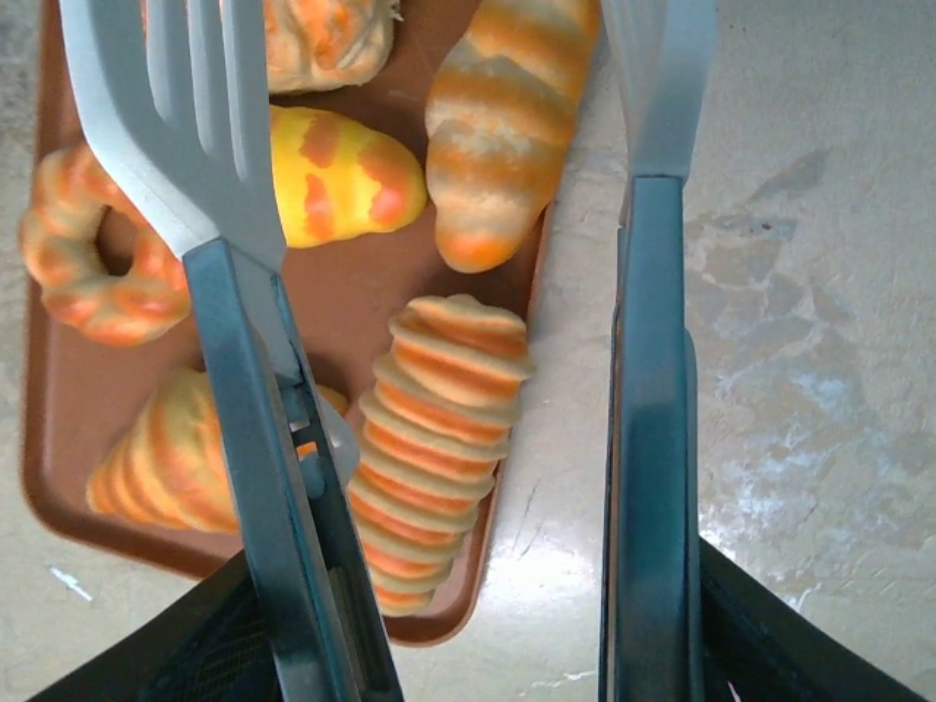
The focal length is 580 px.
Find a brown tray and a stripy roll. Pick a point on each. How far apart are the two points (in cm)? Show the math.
Brown tray: at (59, 395), depth ≈ 32.0 cm
Stripy roll: at (505, 132), depth ≈ 21.5 cm
Gap across the image ≈ 26.8 cm
Depth gap = 32.0 − 21.5 = 10.5 cm
Distance = √(gap across the image² + depth gap²) = √(26.8² + 10.5²) = 28.8 cm
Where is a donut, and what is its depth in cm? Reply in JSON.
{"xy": [81, 263], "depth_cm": 28.7}
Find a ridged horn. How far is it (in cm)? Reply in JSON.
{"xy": [432, 439], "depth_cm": 23.0}
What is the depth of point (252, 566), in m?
0.074
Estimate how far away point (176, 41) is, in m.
0.088
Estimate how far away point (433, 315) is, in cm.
23.3
